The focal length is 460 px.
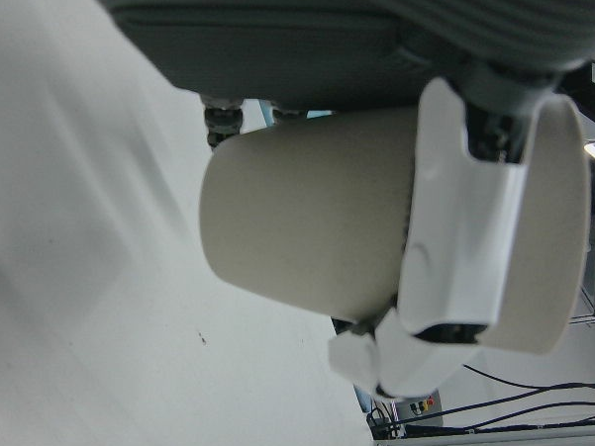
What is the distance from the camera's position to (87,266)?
0.730ft

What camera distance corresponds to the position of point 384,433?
869 mm

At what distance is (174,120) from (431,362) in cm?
29.0

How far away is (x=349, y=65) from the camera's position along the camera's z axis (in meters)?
0.09

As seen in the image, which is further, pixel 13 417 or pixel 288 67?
pixel 13 417

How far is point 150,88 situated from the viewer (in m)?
0.31

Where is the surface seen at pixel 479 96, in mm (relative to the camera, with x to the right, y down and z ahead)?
(29, -20, 72)

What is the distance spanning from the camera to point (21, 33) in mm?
210

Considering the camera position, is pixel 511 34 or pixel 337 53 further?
pixel 337 53

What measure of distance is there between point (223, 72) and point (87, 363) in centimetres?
17.1

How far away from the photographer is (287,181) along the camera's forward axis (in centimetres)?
11.7

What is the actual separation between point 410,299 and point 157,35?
6.8 cm

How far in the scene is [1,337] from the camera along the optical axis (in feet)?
0.56

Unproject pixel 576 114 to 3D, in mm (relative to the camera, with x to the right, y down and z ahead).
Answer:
(59, -23, 97)

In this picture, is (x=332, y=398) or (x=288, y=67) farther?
(x=332, y=398)

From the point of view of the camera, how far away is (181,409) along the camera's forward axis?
275mm

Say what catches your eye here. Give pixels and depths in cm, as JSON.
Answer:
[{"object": "beige cup", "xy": [308, 229], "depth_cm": 11.3}]

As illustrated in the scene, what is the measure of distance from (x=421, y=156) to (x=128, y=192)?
0.716ft
